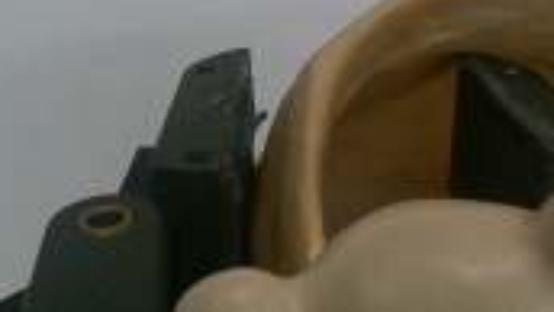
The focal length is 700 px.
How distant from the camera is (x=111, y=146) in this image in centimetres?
16.5

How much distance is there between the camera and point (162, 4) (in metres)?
0.186

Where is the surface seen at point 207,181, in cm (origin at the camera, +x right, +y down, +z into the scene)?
(-0.8, 0.3, 8.2)

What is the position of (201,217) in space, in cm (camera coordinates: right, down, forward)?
(-0.9, 0.7, 8.3)

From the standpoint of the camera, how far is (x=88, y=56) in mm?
174

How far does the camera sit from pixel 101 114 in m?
0.168

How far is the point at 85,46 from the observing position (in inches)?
6.89

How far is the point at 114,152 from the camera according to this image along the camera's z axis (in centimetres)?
16.4

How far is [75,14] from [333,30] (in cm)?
7.0

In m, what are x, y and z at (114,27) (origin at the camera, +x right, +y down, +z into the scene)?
(-0.042, -0.033, 0.179)

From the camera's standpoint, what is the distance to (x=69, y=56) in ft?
0.567

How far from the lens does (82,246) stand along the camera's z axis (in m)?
0.074

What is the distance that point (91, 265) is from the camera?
0.070 meters
